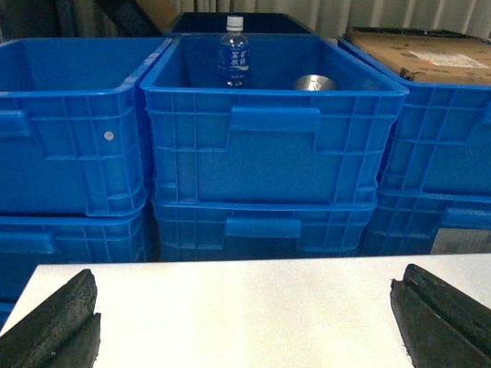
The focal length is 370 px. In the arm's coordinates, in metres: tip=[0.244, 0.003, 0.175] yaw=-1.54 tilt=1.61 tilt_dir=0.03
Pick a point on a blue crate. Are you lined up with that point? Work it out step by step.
Blue crate: at (266, 142)
Spot straight below the gripper: below the image
Gap right in the image ≈ 0.052 m
Gap up in the image ≈ 0.348 m
Image right, in the arm's axes = (cos(yaw), sin(yaw)) = (cos(-1.54), sin(-1.54)) = (0.031, -1.000)
Image up, in the arm's axes = (-sin(yaw), cos(yaw)) = (1.000, 0.031)
Move = gap right * image right + gap up * image up = 0.052 * (0.031, -1.000) + 0.348 * (1.000, 0.031) = (0.350, -0.041) m
Goal = tip + move = (0.244, 0.003) + (0.350, -0.041) = (0.594, -0.038) m
Distance to move = sqrt(0.350^2 + (-0.041)^2) = 0.352 m
Lined up (within 0.02 m)? 0.352 >= 0.02, so no
